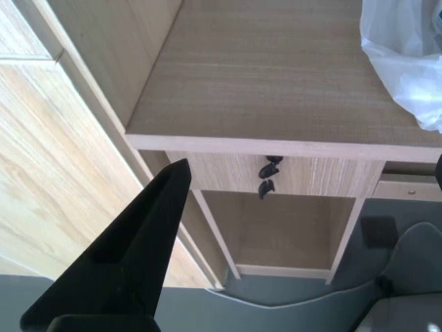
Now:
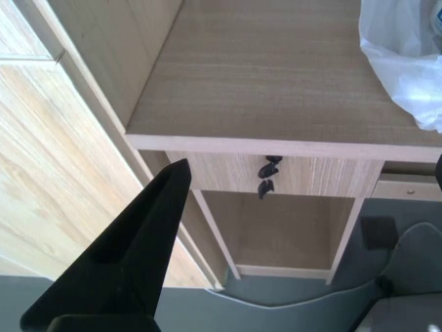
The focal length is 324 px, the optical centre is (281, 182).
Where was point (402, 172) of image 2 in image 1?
[403, 172]
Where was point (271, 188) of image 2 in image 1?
[272, 189]
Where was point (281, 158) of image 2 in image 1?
[282, 158]
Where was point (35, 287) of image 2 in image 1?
[35, 287]
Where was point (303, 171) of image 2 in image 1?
[304, 171]
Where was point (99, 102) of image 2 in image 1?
[98, 101]
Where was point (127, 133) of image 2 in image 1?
[127, 133]
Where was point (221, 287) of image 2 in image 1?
[221, 287]
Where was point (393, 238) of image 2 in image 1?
[393, 238]
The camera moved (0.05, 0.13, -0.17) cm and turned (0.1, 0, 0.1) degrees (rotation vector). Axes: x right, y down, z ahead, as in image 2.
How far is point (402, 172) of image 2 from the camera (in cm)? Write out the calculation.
Match in image 1: (403, 172)
Lens distortion: small
Corrected for the turn = (403, 172) rotated by (-0.1, 0, -0.1) degrees = (403, 172)
Disparity in x = 403 - 402 = 1 px, too small to triangulate
Depth ≈ 47.2 cm
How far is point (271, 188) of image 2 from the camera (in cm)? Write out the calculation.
Match in image 1: (272, 189)
Lens distortion: small
Corrected for the turn = (272, 189) rotated by (-0.1, 0, -0.1) degrees = (272, 190)
Disparity in y = 190 - 188 = 2 px, too small to triangulate
Depth ≈ 44.6 cm
